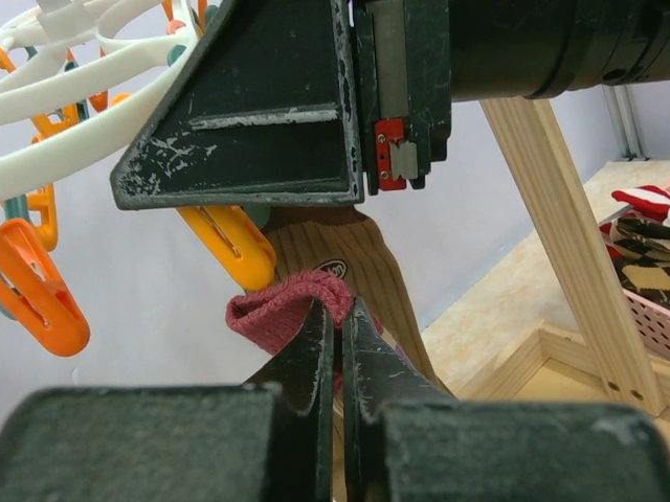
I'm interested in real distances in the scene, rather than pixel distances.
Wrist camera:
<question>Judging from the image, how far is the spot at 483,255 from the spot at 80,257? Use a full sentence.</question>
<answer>In the real scene, the spot at 483,255 and the spot at 80,257 are separated by 57.6 centimetres, point to point.</answer>
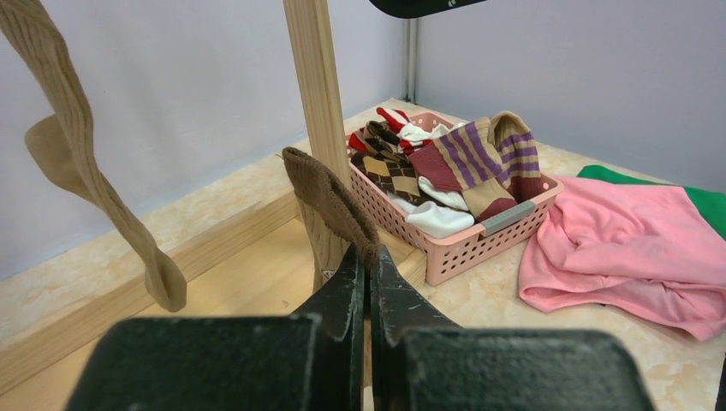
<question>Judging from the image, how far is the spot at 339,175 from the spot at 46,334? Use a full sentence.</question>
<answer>In the real scene, the spot at 339,175 and the spot at 46,334 are separated by 33.6 centimetres, point to point.</answer>
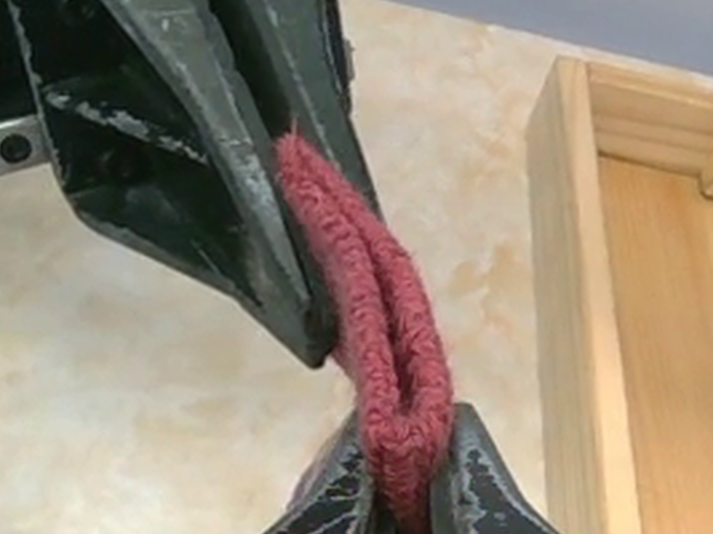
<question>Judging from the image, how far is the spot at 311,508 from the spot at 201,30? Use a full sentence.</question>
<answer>In the real scene, the spot at 311,508 and the spot at 201,30 are separated by 8.6 centimetres, point to point.</answer>
